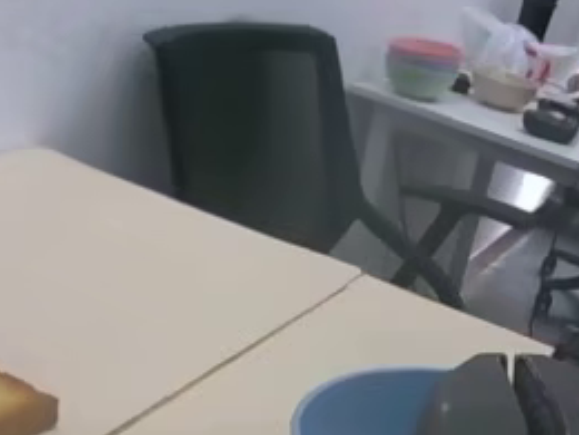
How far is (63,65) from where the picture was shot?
3.097 ft

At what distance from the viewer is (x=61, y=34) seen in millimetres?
932

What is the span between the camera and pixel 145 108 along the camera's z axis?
1045 mm

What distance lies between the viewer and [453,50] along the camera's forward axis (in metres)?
1.417

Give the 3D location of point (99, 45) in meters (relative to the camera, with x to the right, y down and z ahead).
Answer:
(-0.188, -0.171, 0.970)

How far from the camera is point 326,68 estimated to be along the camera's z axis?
3.967ft

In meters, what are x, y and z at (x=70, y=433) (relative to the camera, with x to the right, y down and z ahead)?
(-0.119, 0.119, 0.499)

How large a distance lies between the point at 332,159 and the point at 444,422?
3.806 feet

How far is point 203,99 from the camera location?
103.4 cm

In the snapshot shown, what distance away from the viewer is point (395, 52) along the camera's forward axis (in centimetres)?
138.7

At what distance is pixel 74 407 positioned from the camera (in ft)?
1.719

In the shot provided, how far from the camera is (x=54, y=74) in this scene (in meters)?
0.938

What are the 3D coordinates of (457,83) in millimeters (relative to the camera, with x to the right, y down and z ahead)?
(289, -229, 1521)
